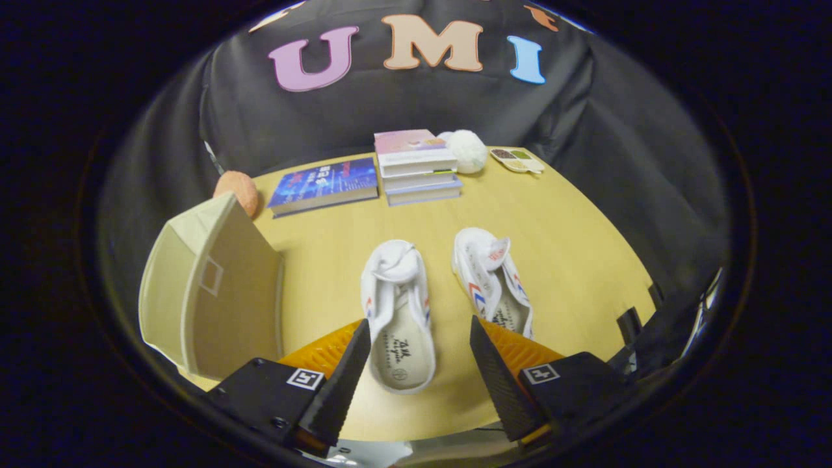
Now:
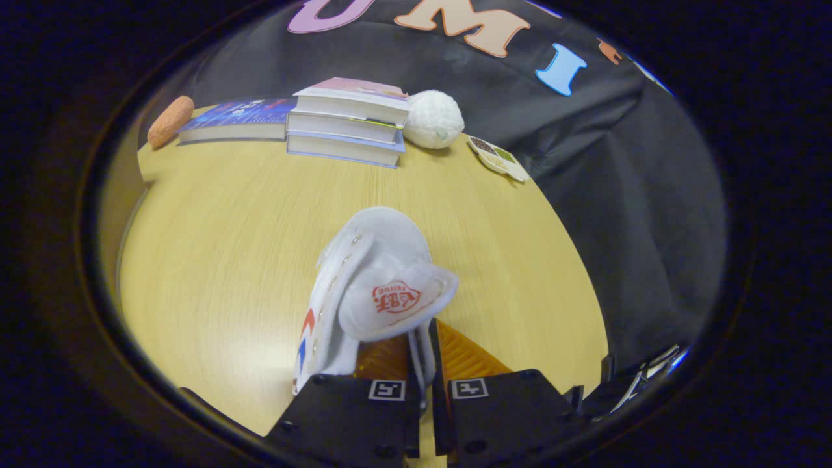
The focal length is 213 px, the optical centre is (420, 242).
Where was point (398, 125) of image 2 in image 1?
[453, 169]
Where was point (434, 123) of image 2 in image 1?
[469, 156]
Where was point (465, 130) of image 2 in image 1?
[483, 142]
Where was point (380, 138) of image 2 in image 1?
[445, 181]
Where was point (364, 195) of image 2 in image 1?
[455, 219]
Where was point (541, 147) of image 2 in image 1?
[545, 133]
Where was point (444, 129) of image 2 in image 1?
[477, 159]
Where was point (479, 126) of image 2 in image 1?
[492, 135]
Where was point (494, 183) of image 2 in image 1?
[522, 182]
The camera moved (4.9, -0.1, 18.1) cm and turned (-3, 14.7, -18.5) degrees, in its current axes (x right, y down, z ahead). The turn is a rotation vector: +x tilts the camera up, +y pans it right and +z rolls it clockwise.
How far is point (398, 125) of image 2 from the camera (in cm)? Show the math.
Match in image 1: (453, 169)
Lens distortion: too large to triangulate
Estimated depth ≈ 26.2 cm
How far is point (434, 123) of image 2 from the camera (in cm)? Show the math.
Match in image 1: (469, 156)
Lens distortion: too large to triangulate
Estimated depth ≈ 31.3 cm
